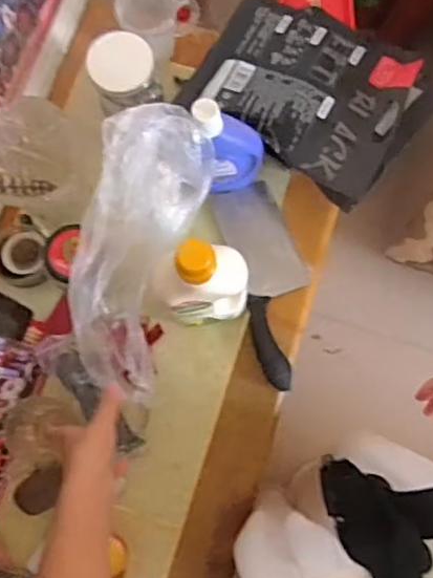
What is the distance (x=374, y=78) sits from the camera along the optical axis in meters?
0.857

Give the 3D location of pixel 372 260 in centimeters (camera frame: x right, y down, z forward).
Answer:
(31.2, -5.7, 127.1)

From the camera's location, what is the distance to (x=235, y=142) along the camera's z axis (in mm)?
796

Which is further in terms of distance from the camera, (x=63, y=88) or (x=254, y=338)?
(x=63, y=88)

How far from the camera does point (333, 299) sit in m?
1.299

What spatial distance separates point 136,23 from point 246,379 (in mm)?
496

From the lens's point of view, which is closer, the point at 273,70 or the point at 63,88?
the point at 273,70

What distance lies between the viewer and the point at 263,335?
2.775ft

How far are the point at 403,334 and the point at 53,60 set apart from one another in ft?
2.720

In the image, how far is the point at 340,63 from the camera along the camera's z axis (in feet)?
2.806

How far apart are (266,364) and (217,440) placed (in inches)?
4.41

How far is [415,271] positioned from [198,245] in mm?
754

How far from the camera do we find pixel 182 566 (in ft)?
2.600

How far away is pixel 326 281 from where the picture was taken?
1297mm

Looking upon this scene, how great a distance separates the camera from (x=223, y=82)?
2.803 ft

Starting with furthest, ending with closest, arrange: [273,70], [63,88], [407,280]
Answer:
[407,280], [63,88], [273,70]

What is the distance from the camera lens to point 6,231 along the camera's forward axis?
0.867 metres

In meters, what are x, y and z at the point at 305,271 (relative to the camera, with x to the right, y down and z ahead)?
(0.119, -0.024, 0.852)

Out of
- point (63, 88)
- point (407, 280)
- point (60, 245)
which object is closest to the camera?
point (60, 245)

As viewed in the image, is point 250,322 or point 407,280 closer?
point 250,322

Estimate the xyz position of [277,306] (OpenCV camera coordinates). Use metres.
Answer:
(0.080, 0.023, 0.849)

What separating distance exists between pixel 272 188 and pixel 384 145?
0.545 feet

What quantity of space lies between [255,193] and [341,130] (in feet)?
0.494
